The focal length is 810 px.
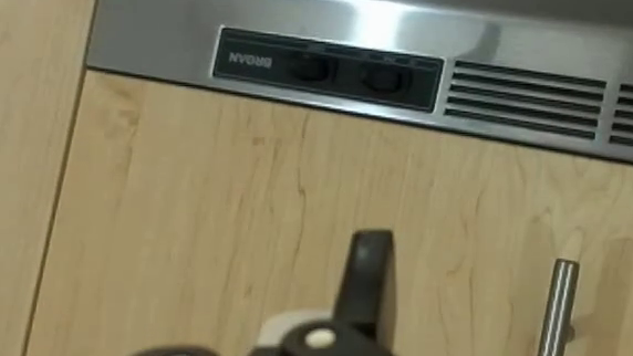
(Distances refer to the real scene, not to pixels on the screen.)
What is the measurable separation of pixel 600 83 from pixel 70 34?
1.141 feet

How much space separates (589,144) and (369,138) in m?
0.123

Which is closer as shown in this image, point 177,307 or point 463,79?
point 463,79

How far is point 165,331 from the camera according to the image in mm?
507

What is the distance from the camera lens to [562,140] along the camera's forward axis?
0.399 meters

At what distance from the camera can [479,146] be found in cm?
42.1

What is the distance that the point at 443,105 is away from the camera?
432mm

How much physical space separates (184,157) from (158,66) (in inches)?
2.39

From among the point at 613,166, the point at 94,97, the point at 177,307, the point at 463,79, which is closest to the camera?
the point at 613,166

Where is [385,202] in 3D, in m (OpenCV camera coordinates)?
(0.038, 0.014, 0.445)

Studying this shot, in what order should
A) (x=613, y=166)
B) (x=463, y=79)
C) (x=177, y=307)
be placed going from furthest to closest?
1. (x=177, y=307)
2. (x=463, y=79)
3. (x=613, y=166)

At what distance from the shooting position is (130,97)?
53.6cm

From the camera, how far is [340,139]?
1.516 ft

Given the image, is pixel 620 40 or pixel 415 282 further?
pixel 415 282

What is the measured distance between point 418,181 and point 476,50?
0.253 ft

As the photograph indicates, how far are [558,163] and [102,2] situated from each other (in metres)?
0.316

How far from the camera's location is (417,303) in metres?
0.430

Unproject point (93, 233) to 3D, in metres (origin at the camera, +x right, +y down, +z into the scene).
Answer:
(-0.135, 0.035, 0.540)

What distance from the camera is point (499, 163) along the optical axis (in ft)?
1.363

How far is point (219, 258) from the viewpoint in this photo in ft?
1.617

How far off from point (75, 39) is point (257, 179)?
0.169 m

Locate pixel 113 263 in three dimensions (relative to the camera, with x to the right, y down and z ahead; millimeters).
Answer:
(-121, 53, 530)

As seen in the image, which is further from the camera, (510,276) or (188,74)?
(188,74)
